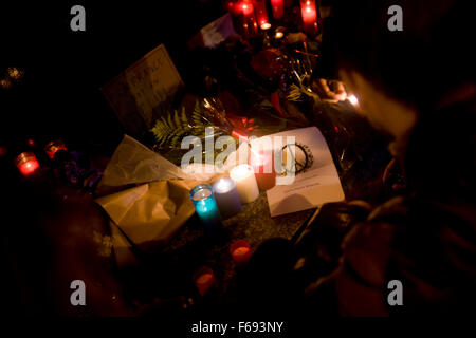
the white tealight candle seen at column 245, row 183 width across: 1.8 in
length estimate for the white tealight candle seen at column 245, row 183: 3.3 in
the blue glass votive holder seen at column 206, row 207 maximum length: 4.0 in
